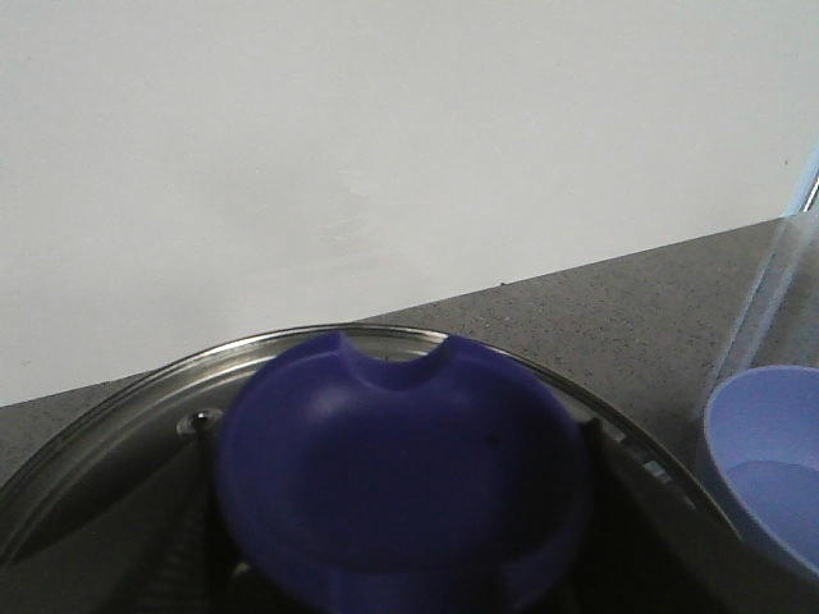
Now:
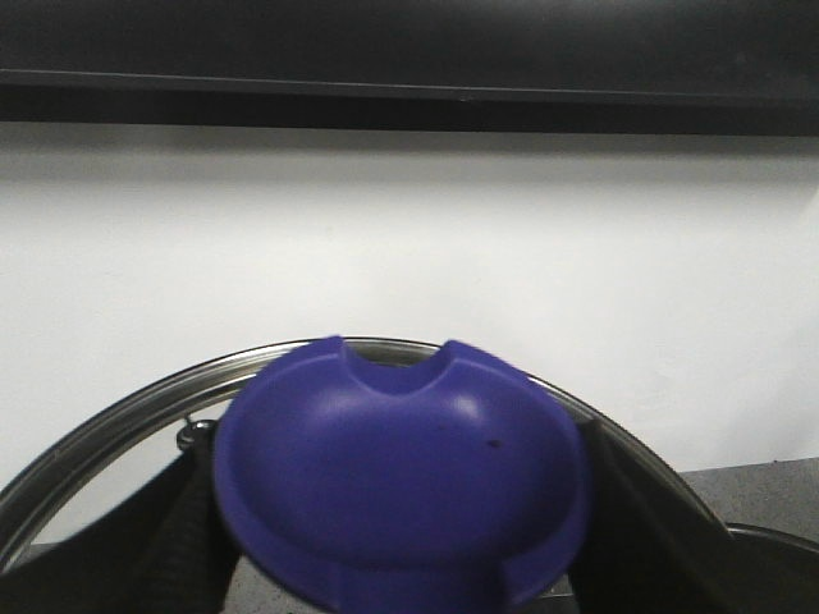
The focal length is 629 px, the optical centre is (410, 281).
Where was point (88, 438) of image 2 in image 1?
moved
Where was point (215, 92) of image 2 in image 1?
out of view
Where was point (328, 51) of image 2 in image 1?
out of view
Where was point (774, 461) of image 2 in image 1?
[502, 284]
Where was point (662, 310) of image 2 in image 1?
[336, 103]
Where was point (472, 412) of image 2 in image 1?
moved
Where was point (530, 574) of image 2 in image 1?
on the gripper
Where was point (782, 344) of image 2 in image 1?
[493, 145]
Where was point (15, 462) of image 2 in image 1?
out of view
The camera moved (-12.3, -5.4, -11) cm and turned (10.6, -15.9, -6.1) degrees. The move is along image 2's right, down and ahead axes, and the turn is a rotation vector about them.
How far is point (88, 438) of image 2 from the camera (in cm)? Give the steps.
Match in image 1: it moved, so can't triangulate
Depth by eye ≈ 15.8 cm
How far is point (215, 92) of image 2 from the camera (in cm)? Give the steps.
Match in image 1: out of view, so can't triangulate
Depth by eye ≈ 28.7 cm
